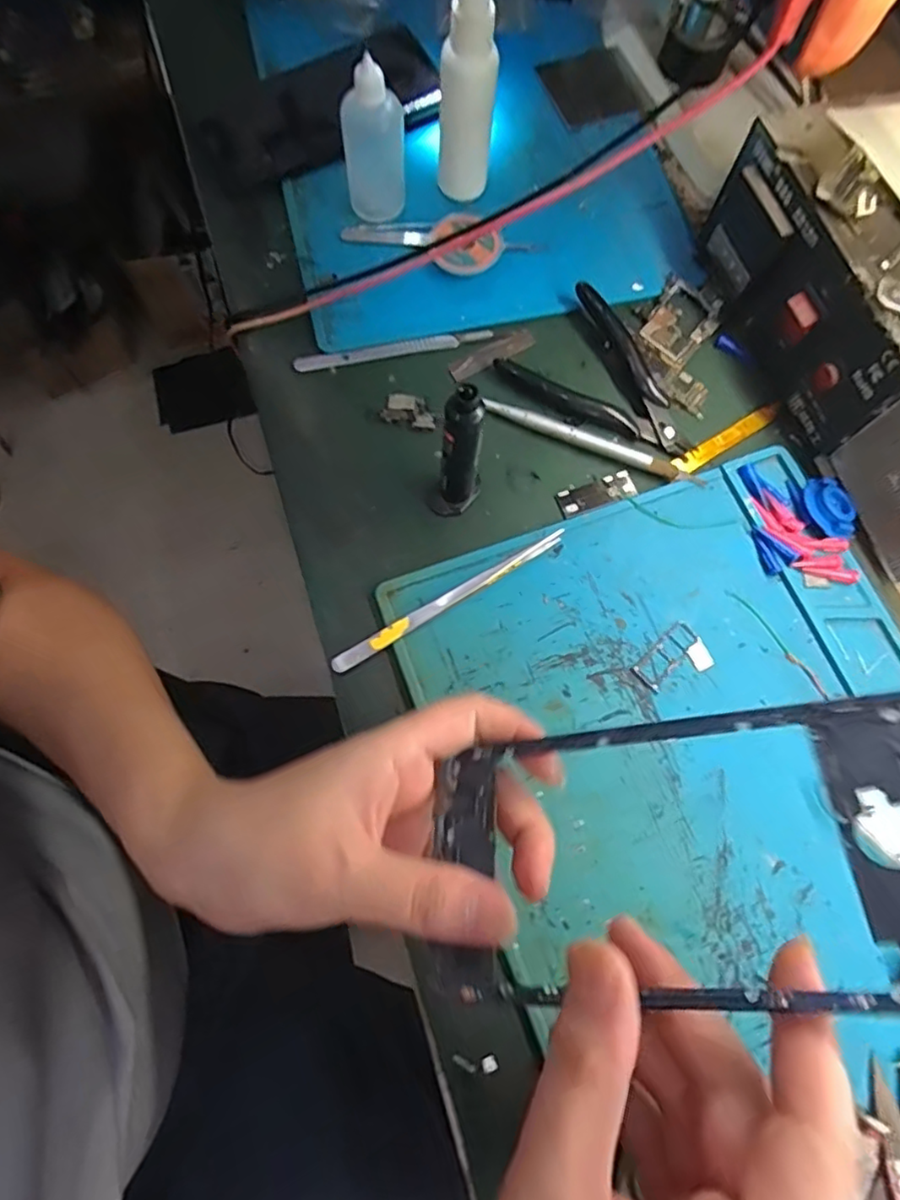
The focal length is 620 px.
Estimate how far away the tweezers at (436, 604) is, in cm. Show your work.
Edge pixels: (332, 670), (564, 532)
True size parallel to the image plane ~ 13.9 cm
Size in the image = sqrt((564 - 332)**2 + (670 - 532)**2) = 270 px
Distance from the camera = focal length * true size / size in the image = 620 * 13.9 / 270 = 31.9 cm
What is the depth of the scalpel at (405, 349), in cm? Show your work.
Edge pixels: (292, 368), (494, 334)
True size parallel to the image plane ~ 12.2 cm
Size in the image = sqrt((494 - 292)**2 + (368 - 334)**2) = 205 px
Distance from the camera = focal length * true size / size in the image = 620 * 12.2 / 205 = 36.9 cm
